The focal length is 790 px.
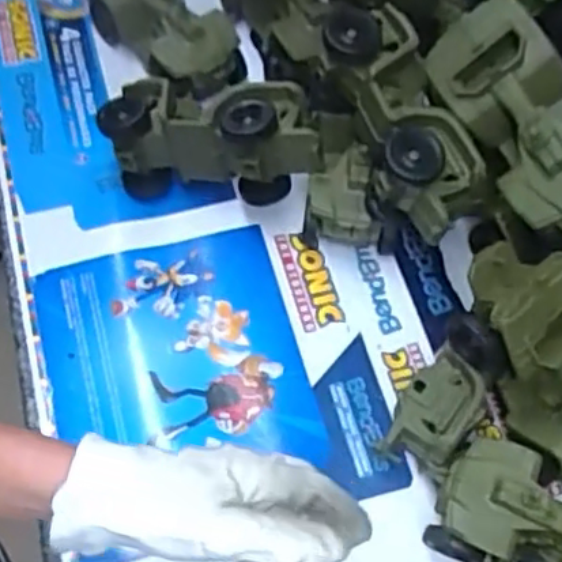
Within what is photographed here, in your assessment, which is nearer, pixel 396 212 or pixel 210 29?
pixel 396 212

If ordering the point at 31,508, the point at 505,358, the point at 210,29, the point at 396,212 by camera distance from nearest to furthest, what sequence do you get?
the point at 31,508, the point at 505,358, the point at 396,212, the point at 210,29

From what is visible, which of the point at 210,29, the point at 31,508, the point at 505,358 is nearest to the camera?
the point at 31,508

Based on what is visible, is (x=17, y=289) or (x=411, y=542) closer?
(x=411, y=542)

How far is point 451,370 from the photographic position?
0.590 metres

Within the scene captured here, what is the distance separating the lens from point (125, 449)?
408 mm

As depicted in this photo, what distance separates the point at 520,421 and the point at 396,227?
180 mm

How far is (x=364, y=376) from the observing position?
647 mm

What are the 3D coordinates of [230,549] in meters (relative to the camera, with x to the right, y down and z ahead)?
(-0.025, 0.131, 0.380)

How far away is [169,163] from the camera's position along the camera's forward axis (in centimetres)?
68.2

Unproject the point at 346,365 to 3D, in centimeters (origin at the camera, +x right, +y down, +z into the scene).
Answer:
(5.3, 7.0, 65.0)

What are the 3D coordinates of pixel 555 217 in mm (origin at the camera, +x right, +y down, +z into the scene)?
(180, -41, 531)

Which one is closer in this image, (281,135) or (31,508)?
(31,508)

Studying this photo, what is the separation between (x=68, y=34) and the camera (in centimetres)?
79.3

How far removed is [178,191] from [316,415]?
23.7 cm

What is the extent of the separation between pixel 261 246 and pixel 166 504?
13.60 inches

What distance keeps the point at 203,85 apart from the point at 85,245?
0.584ft

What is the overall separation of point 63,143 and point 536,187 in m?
0.426

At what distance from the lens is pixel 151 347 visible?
2.122 feet

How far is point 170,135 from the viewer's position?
2.174ft

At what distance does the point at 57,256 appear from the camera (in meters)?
0.679

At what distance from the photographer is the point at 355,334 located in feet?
2.183

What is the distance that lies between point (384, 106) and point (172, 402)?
0.278 m
